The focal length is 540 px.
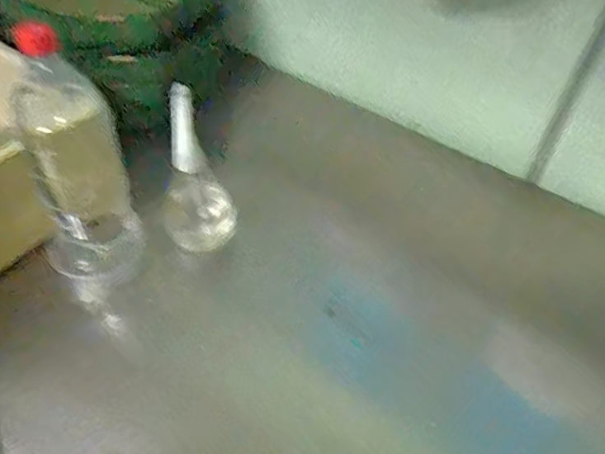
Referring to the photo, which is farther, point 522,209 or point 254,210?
point 522,209

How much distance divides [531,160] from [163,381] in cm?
60.3

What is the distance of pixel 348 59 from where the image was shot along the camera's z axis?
2.839 ft

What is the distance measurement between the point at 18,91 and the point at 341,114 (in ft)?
1.36

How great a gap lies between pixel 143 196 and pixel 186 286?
0.445ft

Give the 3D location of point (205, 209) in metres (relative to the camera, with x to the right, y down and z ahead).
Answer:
(-0.124, -0.023, 0.688)

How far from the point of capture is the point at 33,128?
55.6 centimetres

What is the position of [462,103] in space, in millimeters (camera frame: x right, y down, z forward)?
(246, -189, 823)

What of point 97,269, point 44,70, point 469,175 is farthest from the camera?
point 469,175

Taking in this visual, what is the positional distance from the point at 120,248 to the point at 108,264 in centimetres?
2.5

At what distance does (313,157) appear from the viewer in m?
0.77

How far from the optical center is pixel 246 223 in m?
0.73

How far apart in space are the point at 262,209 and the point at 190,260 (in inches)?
4.76

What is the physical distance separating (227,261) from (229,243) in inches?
0.98

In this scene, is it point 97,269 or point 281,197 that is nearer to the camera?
point 97,269

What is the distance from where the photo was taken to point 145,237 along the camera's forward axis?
0.68 m

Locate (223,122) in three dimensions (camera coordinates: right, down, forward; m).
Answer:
(-0.101, -0.134, 0.685)

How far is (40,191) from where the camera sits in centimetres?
65.2

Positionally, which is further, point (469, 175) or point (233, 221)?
point (469, 175)

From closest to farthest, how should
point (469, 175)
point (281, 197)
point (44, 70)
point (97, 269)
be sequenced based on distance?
1. point (44, 70)
2. point (97, 269)
3. point (281, 197)
4. point (469, 175)

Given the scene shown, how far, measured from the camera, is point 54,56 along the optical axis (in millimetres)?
541

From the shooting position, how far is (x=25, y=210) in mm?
686

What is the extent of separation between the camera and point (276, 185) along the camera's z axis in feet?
2.45
